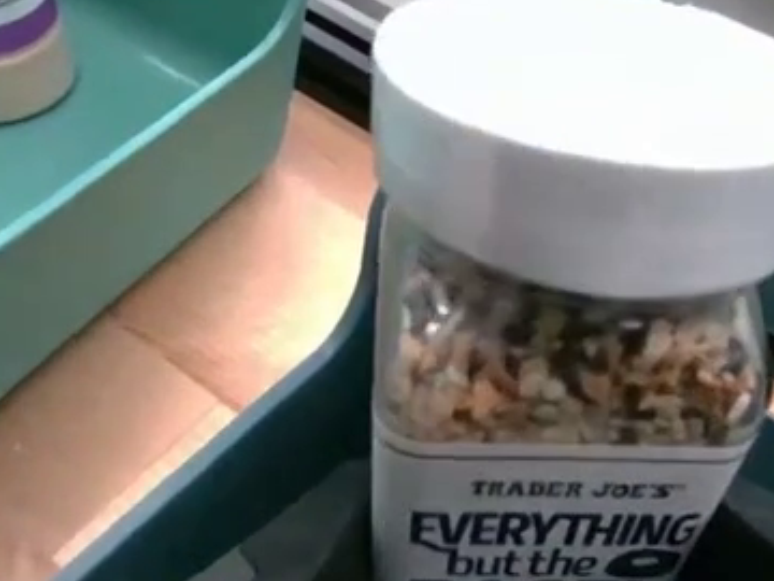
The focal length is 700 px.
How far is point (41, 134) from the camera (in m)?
0.197
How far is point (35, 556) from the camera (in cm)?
13.9
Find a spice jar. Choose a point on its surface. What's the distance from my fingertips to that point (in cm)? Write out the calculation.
Where the fingertips would meet: at (517, 494), depth: about 10.9 cm
Spice jar: at (609, 130), depth: about 5.3 cm
Forward = object depth - fingertip depth = 5.3 - 10.9 = -5.6 cm
Right of the fingertips: about 0.2 cm
Down from the fingertips: about -3.7 cm
Total distance = sqrt(forward^2 + right^2 + down^2) = sqrt((-5.6)^2 + 0.2^2 + (-3.7)^2) = 6.7 cm
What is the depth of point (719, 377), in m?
0.066
